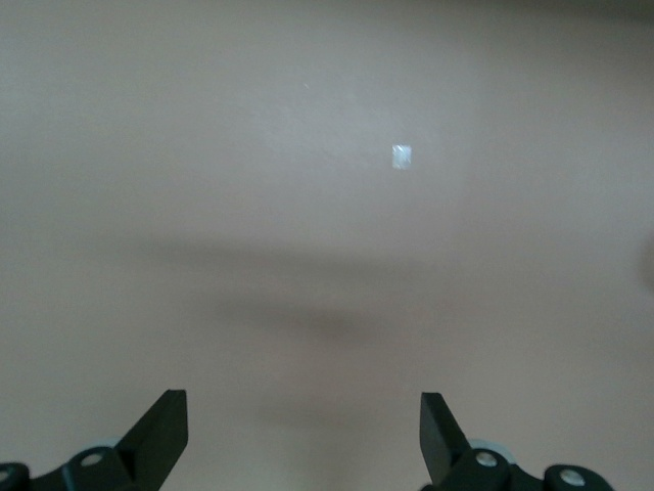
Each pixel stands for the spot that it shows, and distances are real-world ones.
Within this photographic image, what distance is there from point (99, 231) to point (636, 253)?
77.8 cm

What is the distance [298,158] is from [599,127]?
41.9 cm

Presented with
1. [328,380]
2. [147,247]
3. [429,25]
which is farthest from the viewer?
[328,380]

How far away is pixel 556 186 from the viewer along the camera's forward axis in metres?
0.56

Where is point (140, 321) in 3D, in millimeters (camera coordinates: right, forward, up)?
(-277, 576, -105)

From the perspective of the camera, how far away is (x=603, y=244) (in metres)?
0.58

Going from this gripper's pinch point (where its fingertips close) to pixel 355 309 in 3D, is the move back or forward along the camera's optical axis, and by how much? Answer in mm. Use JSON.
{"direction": "forward", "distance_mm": 418}

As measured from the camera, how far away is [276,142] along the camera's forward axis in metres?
0.54

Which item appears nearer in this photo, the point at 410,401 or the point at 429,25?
the point at 429,25

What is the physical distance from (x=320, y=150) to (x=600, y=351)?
0.52 meters

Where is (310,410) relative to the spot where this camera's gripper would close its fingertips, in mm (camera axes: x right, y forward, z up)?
(-20, 443, -185)

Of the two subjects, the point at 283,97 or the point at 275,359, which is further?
the point at 275,359

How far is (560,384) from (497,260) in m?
0.23

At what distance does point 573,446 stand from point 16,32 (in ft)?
3.27

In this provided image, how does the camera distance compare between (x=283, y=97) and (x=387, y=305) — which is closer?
(x=283, y=97)

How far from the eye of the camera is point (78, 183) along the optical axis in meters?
0.54

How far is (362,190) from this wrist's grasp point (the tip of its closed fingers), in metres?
0.42

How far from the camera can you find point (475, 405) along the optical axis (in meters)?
0.61

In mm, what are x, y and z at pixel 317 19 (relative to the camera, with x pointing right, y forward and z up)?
(-17, 510, 298)

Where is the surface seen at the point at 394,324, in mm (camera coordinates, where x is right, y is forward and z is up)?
(96, 588, -111)

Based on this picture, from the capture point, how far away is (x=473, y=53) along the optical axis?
523mm

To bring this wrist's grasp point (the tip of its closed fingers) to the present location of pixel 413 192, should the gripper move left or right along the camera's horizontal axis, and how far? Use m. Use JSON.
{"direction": "right", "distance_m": 0.127}

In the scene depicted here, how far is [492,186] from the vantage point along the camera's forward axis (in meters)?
0.56

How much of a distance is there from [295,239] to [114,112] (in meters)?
0.29

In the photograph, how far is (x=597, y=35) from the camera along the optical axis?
52.3 centimetres

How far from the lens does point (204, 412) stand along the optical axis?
60.3 cm

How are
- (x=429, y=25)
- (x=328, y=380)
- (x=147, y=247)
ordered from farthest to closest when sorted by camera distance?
1. (x=328, y=380)
2. (x=147, y=247)
3. (x=429, y=25)
